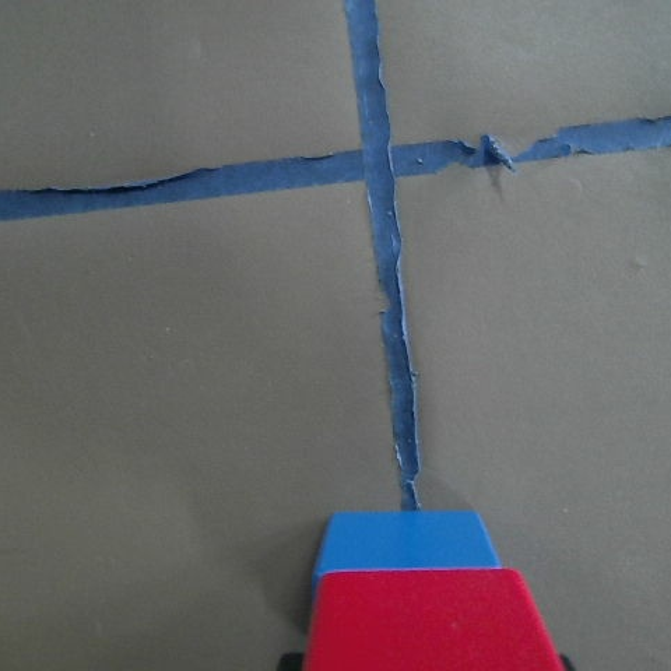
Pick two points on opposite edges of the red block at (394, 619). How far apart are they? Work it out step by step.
Real size ≈ 4.9 cm
Endpoints: (312, 619), (541, 619)
Size in the image = 541 - 312 = 229 px
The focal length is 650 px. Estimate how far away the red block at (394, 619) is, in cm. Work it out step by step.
Distance from the camera = focal length · real size / size in the image = 650 · 4.9 / 229 = 13.9 cm
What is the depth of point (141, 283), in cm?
21.2
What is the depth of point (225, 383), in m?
0.214
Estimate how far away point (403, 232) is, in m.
0.211
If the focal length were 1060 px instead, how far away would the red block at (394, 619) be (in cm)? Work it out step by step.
Distance from the camera = focal length · real size / size in the image = 1060 · 4.9 / 229 = 22.7 cm
